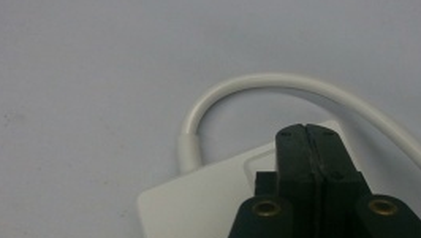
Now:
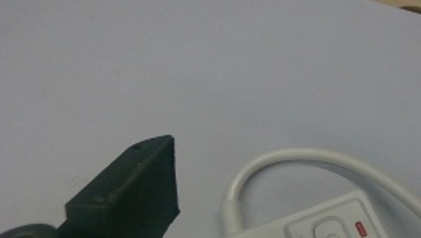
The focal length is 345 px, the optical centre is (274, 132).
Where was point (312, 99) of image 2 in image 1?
[282, 15]
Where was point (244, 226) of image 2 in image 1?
[202, 160]
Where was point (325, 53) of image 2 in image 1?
out of view
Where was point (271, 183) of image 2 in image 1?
[233, 113]
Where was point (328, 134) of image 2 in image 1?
[299, 55]
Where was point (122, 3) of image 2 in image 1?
out of view
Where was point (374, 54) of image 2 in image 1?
out of view
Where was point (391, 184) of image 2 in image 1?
[368, 111]
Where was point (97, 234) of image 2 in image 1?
on the gripper
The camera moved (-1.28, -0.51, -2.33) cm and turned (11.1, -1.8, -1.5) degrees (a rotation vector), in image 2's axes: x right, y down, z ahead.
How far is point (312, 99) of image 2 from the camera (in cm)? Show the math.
Same point in image 1: (282, 15)
Lens distortion: small
With the camera's turn undone = (282, 15) rotated by (-11.1, 1.8, 1.5) degrees = (294, 86)
Disparity in x = 294 − 312 = -18 px
Pixels from centre = 294 − 274 = 20 px
Depth = (focal length × move right − pixels from centre × move ahead) / disparity = (345 × (-1.28) − 20 × (-2.33)) / (-18) = (-441.6 − (-46.6)) / (-18) = -395 / (-18) = 21.9 cm
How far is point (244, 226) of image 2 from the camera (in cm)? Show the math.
Same point in image 1: (202, 160)
Lens distortion: small
With the camera's turn undone = (202, 160) rotated by (-11.1, 1.8, 1.5) degrees = (209, 227)
Disparity in x = 209 − 244 = -35 px
Pixels from centre = 209 − 274 = -65 px
Depth = (focal length × move right − pixels from centre × move ahead) / disparity = (345 × (-1.28) − (-65) × (-2.33)) / (-35) = (-441.6 − 151.45) / (-35) = -593.05 / (-35) = 16.9 cm
